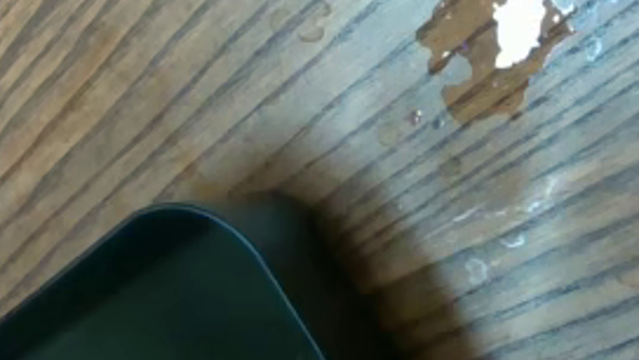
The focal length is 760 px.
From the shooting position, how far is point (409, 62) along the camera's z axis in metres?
0.181

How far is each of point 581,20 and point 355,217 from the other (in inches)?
2.83

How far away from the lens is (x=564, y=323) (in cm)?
18.1

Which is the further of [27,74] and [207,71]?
[27,74]

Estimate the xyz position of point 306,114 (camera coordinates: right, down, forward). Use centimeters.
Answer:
(-0.3, -1.7, 19.5)

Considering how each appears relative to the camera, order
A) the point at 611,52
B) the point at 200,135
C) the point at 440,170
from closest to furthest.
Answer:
the point at 611,52
the point at 440,170
the point at 200,135

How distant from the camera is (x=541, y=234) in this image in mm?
178

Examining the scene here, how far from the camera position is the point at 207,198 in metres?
0.213

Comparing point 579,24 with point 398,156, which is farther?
point 398,156

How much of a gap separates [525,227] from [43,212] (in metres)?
0.147

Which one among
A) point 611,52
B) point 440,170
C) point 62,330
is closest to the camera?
point 611,52

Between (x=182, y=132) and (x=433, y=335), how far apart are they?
86 millimetres

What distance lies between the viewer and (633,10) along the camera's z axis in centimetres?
16.0

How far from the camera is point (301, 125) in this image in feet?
0.643

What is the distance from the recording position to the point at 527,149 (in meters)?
0.175

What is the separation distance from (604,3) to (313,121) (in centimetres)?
7.4

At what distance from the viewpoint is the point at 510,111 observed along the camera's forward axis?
175mm

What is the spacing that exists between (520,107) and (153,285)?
0.379 feet

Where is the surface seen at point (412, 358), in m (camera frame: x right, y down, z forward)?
(0.024, 0.046, 0.198)

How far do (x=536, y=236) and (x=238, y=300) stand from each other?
8.2 cm

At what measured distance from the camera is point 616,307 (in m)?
0.176

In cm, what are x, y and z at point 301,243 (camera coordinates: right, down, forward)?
(-0.4, 1.6, 19.0)
